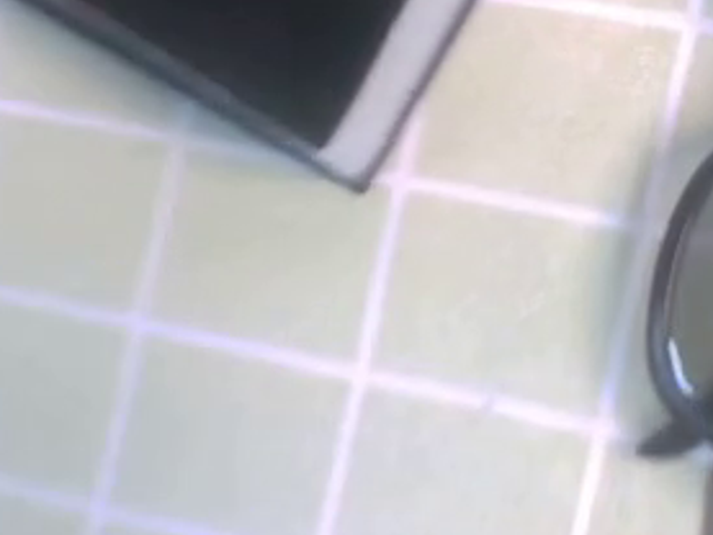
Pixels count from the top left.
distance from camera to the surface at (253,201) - 32.3 cm.
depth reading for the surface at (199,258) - 32.5 cm.
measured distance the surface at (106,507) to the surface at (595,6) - 14.2 cm.
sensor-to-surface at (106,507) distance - 32.3 cm.
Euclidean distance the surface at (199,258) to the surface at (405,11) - 7.4 cm.
